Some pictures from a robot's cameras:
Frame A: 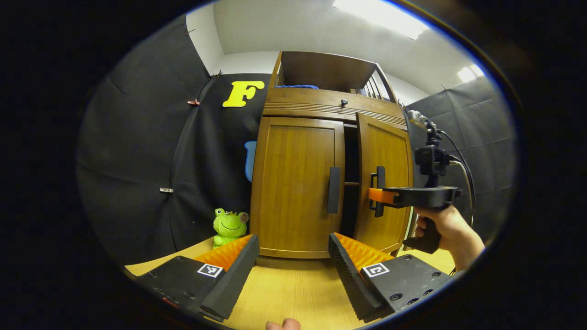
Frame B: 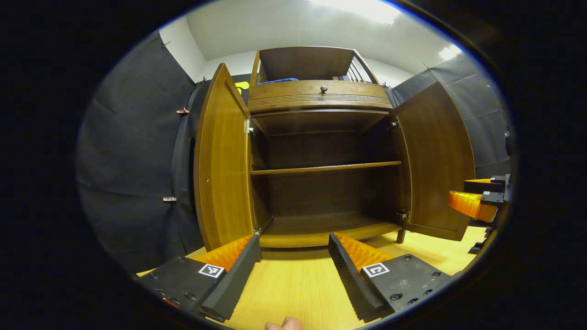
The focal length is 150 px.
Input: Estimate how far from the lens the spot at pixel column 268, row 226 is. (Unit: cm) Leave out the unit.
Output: 64.3
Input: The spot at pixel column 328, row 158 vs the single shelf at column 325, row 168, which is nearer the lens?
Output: single shelf at column 325, row 168
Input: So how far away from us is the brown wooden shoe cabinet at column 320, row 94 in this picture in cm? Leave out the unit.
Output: 47.3
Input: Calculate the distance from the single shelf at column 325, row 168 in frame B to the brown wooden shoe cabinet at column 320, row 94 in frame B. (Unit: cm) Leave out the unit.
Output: 31.3
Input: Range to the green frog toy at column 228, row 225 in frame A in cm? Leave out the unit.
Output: 48.5
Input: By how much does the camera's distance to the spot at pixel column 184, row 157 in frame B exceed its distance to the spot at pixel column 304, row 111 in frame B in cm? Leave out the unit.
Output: 33.6
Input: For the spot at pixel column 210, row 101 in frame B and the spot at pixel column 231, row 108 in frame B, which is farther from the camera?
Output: spot at pixel column 231, row 108 in frame B
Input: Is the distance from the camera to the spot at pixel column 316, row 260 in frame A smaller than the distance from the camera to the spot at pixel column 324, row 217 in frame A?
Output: no
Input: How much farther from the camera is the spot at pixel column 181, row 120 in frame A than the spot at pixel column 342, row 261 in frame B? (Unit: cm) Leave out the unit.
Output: 65.5
